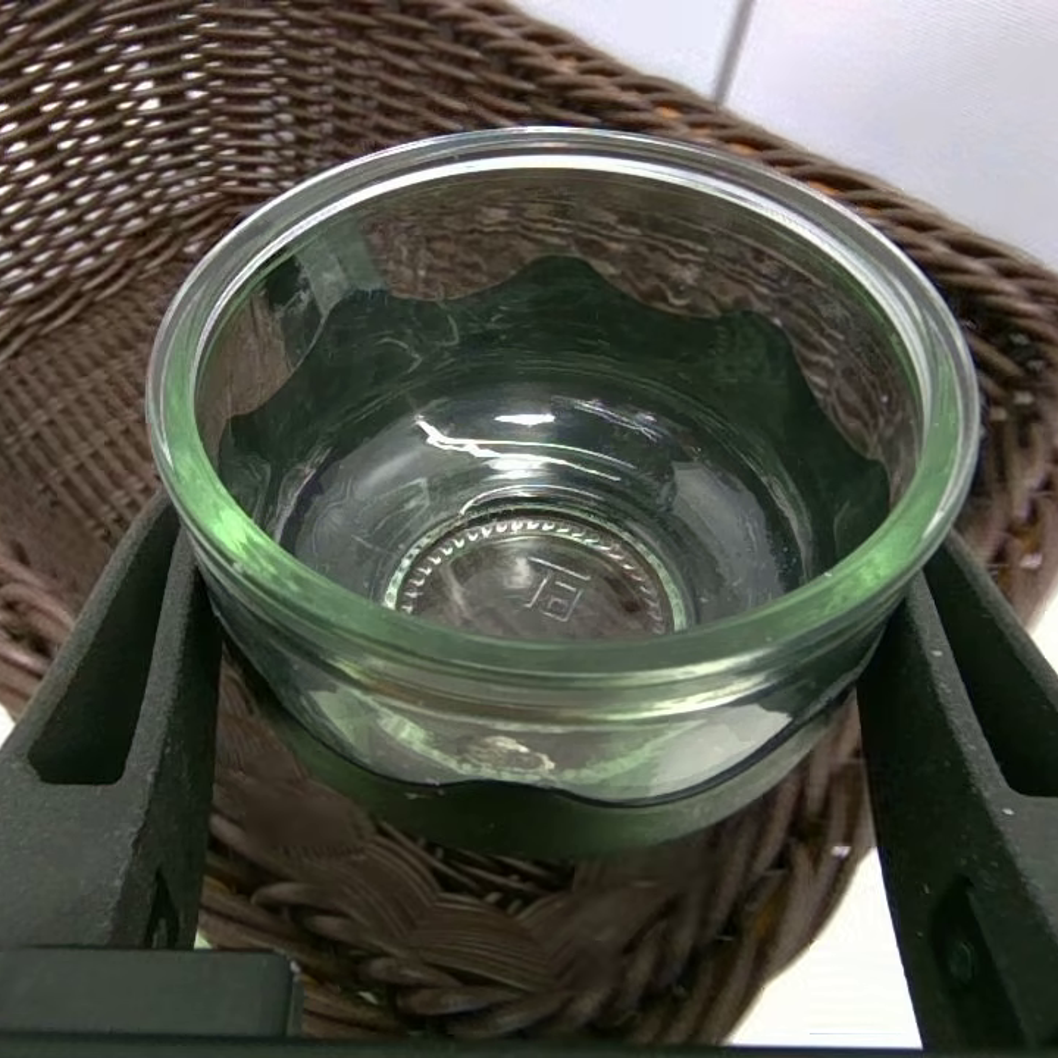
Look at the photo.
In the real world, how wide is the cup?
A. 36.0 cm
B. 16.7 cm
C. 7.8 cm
C
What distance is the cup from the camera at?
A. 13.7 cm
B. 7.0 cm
A
